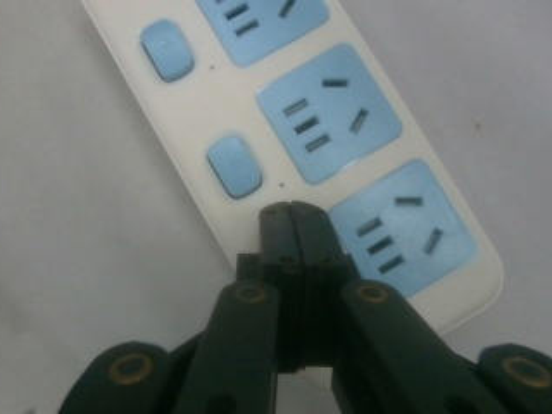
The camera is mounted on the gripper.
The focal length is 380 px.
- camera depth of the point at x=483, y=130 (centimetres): 15
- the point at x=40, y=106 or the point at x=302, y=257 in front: point at x=302, y=257
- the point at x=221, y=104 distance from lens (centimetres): 11
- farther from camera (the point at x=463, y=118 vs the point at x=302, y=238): point at x=463, y=118
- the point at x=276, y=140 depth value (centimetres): 11
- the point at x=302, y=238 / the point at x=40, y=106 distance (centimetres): 12
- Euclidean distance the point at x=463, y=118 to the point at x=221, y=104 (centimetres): 10
